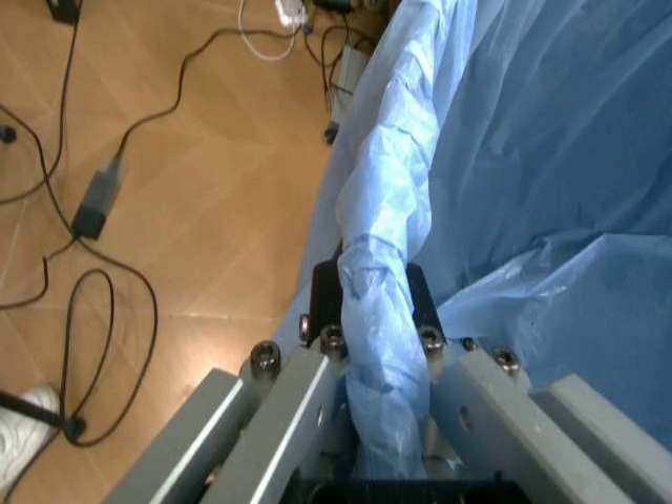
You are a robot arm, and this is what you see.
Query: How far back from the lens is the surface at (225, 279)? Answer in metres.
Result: approximately 0.873 metres
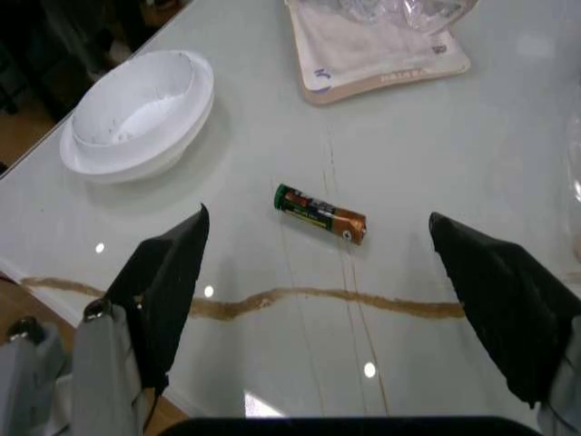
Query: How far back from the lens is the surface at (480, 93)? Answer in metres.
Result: approximately 0.165 metres
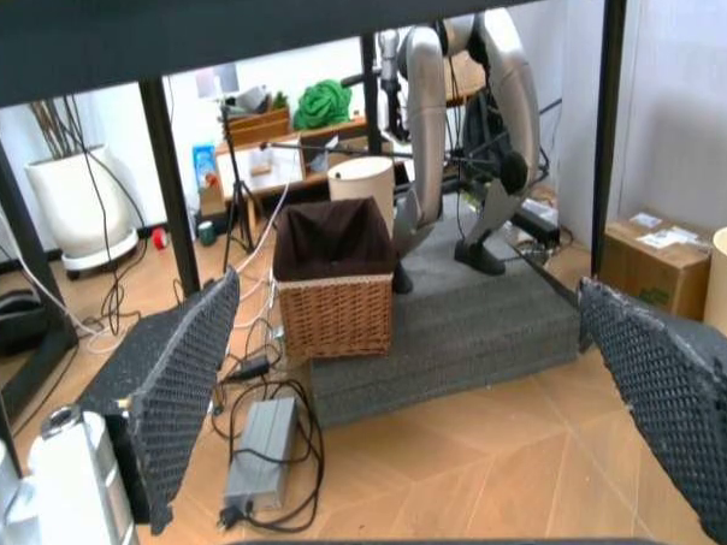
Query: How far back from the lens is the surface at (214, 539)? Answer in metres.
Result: approximately 0.870 metres
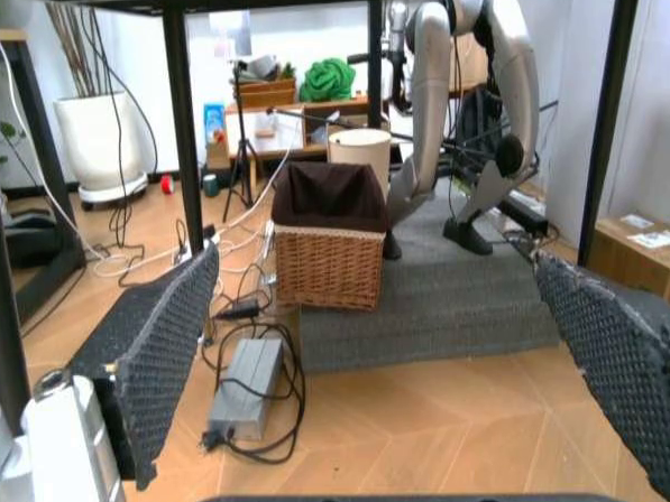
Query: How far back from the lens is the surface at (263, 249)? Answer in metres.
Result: approximately 1.686 metres
